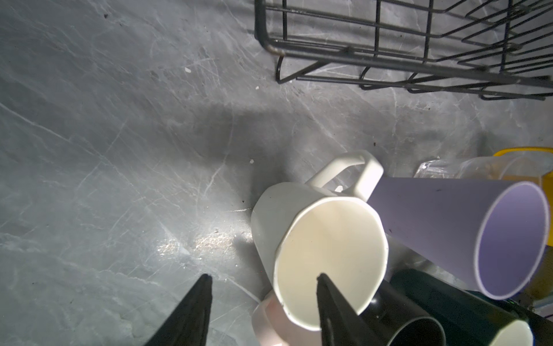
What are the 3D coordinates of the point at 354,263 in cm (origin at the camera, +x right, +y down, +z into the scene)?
(7.2, 6.7, 15.5)

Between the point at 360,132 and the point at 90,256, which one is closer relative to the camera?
the point at 90,256

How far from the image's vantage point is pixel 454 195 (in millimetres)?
159

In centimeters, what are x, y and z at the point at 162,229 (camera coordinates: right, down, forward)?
(-10.5, 5.2, 19.7)

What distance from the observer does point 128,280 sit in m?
0.194

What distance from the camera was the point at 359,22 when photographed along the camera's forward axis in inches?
8.92

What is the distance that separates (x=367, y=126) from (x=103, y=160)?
0.294 m

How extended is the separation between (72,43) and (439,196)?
1.102ft

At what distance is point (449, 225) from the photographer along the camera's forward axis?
0.152 meters

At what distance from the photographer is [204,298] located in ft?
0.270

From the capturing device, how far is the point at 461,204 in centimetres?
15.0

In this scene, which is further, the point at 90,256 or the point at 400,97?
the point at 400,97

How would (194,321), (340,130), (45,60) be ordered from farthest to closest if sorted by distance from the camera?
(340,130) → (45,60) → (194,321)

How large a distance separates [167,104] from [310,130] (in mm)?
154

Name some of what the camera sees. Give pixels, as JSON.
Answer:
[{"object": "white handled mug", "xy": [317, 239]}]

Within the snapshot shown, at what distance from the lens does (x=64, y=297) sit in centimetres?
18.0

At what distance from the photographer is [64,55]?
16.0 centimetres

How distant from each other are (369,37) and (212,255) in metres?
0.304
